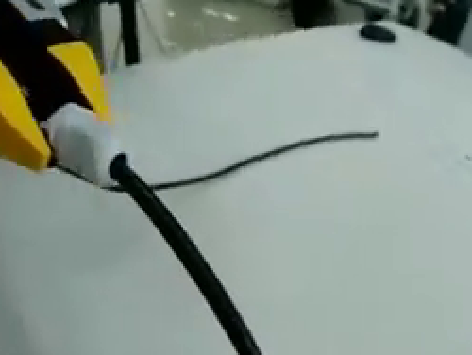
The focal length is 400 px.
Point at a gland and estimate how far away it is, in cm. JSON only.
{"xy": [85, 140], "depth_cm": 12.2}
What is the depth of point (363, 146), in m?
0.501
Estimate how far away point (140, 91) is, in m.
0.588
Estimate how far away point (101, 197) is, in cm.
39.6
